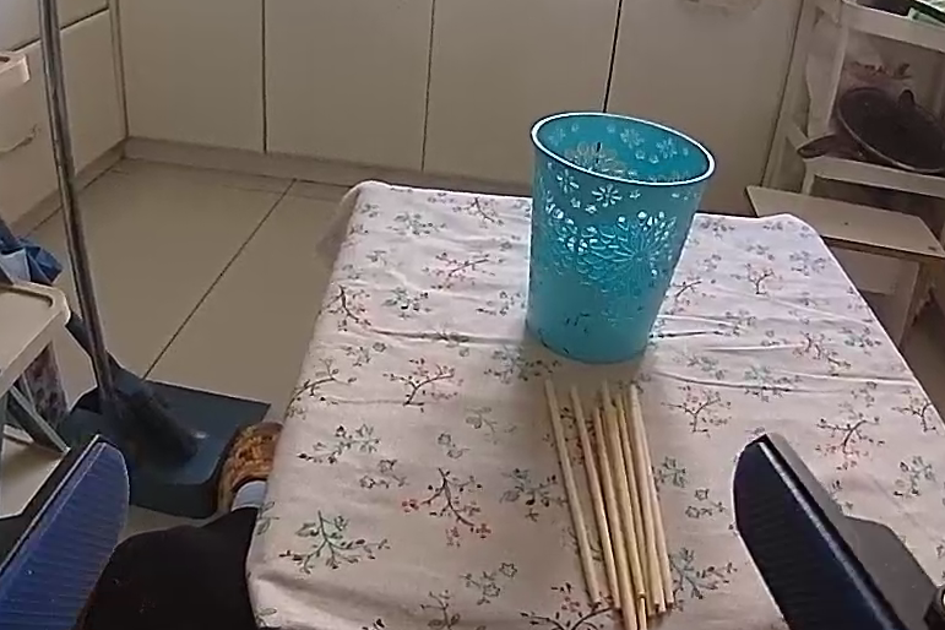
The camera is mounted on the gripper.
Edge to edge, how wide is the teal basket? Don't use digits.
Eleven centimetres

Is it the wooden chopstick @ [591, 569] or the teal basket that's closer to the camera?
The wooden chopstick

